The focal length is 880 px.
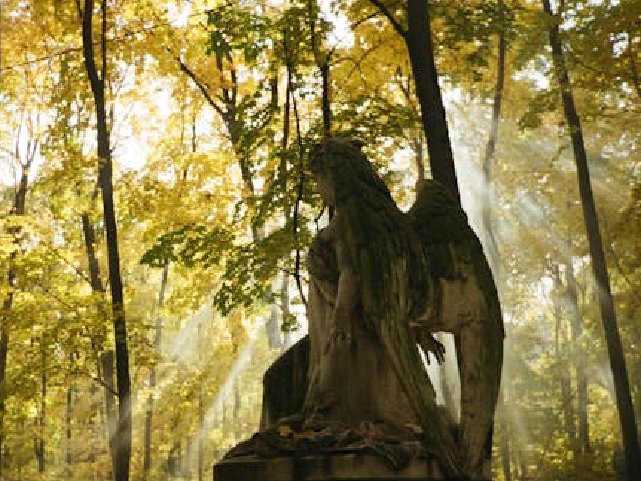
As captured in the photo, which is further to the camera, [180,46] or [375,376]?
[180,46]

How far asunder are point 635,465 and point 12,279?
15117 millimetres

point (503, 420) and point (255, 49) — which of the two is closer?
point (255, 49)

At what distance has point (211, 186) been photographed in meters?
19.9

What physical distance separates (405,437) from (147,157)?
18259 millimetres

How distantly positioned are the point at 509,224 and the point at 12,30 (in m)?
18.9

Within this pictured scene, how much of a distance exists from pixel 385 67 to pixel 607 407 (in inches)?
1039

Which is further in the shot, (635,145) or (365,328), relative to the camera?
(635,145)

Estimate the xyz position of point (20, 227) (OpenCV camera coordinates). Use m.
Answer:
(-7.51, -0.34, 21.63)

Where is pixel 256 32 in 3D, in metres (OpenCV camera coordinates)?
(-0.97, -3.13, 13.37)

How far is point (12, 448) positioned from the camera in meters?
38.9

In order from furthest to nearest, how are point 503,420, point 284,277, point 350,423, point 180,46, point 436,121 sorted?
point 503,420 > point 180,46 > point 284,277 > point 436,121 > point 350,423

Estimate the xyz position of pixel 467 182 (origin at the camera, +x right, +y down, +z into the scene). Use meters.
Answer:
(5.21, -2.06, 32.05)

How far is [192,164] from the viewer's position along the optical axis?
65.0ft

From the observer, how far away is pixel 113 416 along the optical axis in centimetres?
1837

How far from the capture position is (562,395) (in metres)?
35.5

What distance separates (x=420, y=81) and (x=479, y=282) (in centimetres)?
478

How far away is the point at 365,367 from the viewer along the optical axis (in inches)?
251

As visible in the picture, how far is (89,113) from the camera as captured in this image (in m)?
22.2

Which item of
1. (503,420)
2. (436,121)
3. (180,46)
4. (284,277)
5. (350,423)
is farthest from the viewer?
(503,420)

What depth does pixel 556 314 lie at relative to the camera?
38650 mm

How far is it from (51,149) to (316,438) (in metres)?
12.6

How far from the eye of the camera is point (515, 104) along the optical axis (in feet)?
77.6
